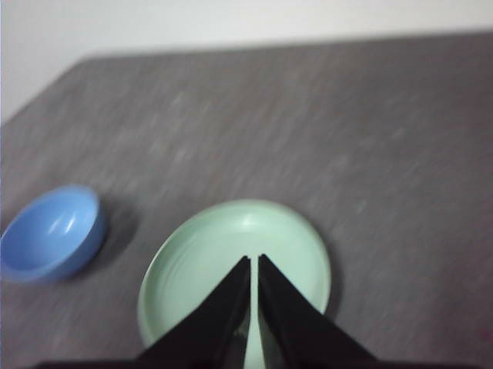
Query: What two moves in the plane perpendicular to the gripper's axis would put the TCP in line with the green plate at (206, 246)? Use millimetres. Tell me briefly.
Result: You'd move 56 mm left and 148 mm down.
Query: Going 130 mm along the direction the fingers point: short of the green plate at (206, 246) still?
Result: Yes
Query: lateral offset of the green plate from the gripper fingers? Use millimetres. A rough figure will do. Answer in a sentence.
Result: The side-to-side move that centers the gripper on the green plate is 56 mm left.
